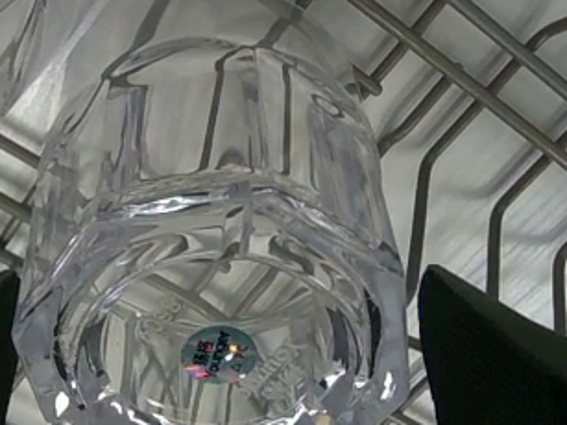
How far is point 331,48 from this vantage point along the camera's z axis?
0.190m

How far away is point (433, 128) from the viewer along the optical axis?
20.8 centimetres

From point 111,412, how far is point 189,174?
0.147ft

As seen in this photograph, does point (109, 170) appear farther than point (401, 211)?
No

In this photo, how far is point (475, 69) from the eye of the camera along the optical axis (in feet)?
0.660

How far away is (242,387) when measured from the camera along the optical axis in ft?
0.415

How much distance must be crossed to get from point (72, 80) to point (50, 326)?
0.093 metres

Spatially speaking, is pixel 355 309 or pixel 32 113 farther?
pixel 32 113

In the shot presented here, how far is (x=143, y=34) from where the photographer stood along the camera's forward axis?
175mm

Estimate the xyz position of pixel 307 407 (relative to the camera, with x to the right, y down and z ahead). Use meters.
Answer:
(0.004, 0.034, 0.129)

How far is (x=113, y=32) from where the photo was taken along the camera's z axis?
0.587 feet

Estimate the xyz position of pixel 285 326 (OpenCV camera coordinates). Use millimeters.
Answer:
(0, 19, 120)

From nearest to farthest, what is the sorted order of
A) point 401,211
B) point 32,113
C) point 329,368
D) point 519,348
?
1. point 519,348
2. point 329,368
3. point 32,113
4. point 401,211

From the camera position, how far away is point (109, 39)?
0.179 meters

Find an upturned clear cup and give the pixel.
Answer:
[213,246]

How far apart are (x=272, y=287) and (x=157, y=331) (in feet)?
0.067

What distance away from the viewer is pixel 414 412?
0.260 m
